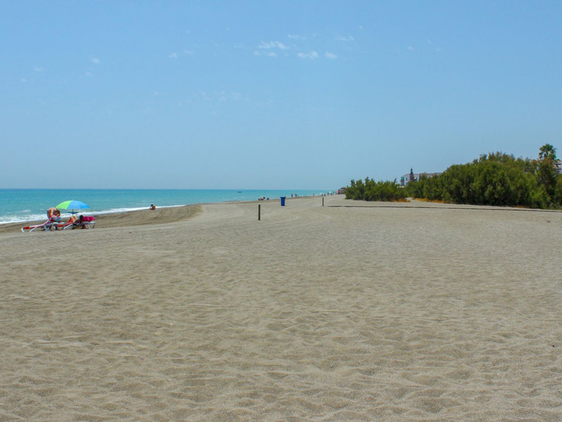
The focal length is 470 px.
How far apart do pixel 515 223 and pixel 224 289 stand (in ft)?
56.5

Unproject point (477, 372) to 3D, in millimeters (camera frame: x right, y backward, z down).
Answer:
(1827, -4353, 1503)

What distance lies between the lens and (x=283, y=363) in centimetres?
471

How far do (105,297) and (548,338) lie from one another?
601 centimetres

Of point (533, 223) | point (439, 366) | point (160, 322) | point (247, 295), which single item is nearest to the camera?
point (439, 366)

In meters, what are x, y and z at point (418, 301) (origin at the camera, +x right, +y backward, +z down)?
(2.01, -6.87, 1.32)

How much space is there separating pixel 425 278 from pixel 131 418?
607cm

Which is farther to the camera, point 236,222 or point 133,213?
point 133,213

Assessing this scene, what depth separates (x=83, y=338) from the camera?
5541mm

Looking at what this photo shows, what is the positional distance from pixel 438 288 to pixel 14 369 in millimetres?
5893

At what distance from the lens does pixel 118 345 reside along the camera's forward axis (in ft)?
17.3

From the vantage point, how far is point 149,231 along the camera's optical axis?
17280 mm

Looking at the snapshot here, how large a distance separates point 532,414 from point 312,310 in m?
3.34

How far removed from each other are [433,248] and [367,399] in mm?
8988

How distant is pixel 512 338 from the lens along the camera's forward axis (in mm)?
5254

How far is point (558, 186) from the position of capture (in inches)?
1598

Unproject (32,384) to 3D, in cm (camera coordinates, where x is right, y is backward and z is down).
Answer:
(-214, -429, 150)

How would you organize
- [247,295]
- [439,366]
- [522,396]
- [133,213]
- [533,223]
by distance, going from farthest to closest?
[133,213] > [533,223] > [247,295] > [439,366] > [522,396]

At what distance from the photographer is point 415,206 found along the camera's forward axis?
3472 centimetres

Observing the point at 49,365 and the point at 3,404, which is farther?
the point at 49,365

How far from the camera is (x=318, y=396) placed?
156 inches

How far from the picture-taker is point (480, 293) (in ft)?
23.9
